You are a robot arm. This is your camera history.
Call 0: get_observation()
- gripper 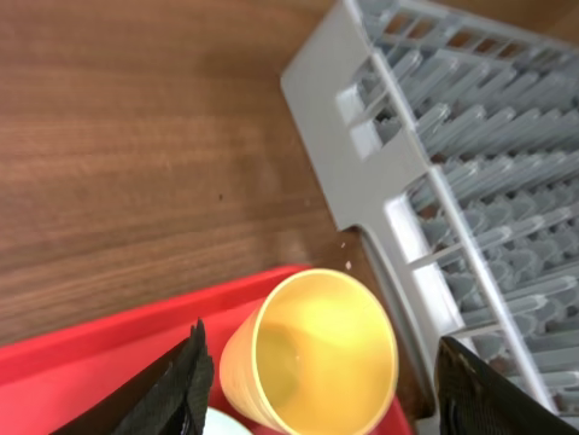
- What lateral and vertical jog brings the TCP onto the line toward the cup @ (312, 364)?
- 0.6cm left, then 10.6cm down
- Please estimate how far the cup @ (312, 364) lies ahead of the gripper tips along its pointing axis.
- 9.8cm
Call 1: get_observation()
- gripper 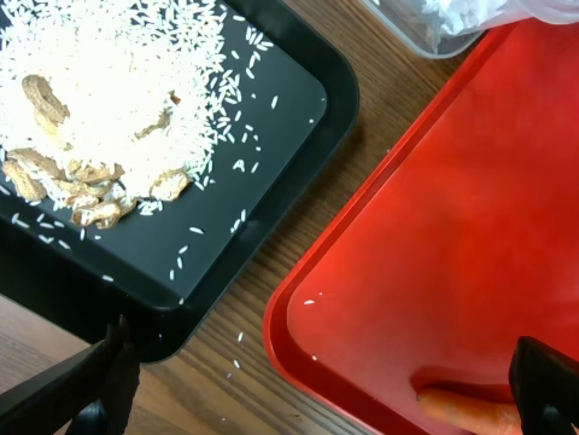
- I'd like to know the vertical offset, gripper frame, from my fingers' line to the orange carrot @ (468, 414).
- 16.2cm down
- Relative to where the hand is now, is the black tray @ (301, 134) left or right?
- left
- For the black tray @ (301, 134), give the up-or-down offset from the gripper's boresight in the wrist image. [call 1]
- 1.8cm up
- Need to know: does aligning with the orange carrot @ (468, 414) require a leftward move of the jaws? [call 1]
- no
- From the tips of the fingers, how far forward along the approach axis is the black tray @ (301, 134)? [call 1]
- 14.4cm
